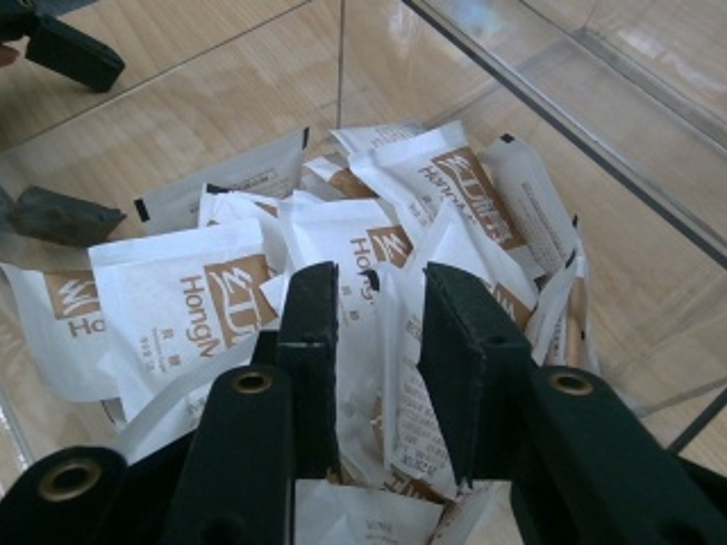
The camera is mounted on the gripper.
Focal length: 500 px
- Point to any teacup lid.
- Teacup lid not visible
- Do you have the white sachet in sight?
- Yes
